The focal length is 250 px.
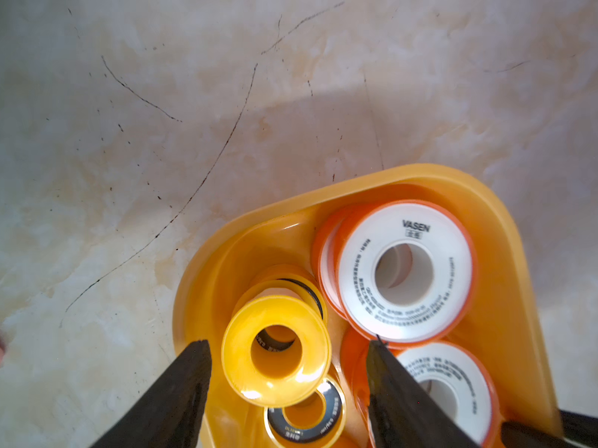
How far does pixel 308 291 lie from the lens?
15.1 cm

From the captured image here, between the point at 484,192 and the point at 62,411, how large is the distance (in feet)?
0.936

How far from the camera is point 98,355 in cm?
16.3

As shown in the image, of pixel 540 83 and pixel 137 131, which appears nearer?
pixel 137 131

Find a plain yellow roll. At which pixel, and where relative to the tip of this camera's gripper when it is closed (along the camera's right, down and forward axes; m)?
(237, 351), offset (-0.024, 0.012, 0.029)

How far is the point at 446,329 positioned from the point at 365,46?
167 mm

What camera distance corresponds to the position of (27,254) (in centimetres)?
15.1

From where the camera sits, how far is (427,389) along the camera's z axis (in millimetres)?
151

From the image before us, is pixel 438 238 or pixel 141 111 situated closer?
pixel 438 238

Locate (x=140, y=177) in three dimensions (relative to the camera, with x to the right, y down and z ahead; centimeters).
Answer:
(-10.4, -2.9, 15.6)

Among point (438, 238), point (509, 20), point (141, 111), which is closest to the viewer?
point (438, 238)

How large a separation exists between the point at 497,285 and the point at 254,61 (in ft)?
0.621

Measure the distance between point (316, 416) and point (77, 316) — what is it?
16.8cm

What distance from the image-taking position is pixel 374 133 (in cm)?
17.0

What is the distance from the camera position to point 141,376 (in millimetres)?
167

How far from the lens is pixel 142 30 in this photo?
0.149 metres

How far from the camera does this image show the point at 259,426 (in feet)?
0.495

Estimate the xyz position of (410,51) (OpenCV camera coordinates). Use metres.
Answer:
(0.074, -0.108, 0.170)
